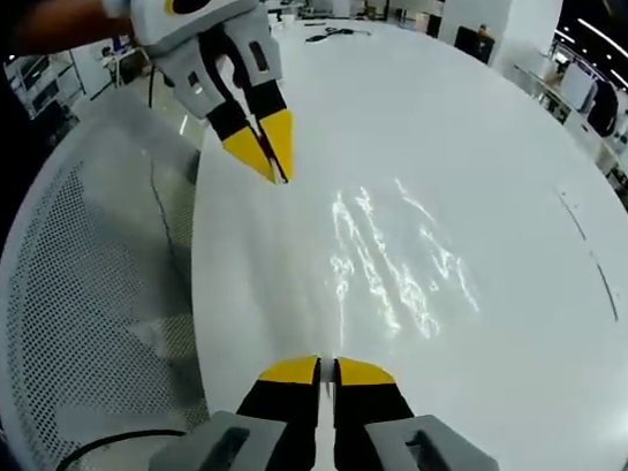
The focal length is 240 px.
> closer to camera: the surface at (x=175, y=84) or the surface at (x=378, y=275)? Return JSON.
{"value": "surface at (x=175, y=84)"}
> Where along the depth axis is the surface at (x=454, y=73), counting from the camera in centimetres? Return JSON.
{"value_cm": 54.6}
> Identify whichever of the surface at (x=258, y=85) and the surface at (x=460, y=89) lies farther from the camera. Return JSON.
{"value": "surface at (x=460, y=89)"}
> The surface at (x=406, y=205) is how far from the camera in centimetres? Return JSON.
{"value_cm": 24.6}
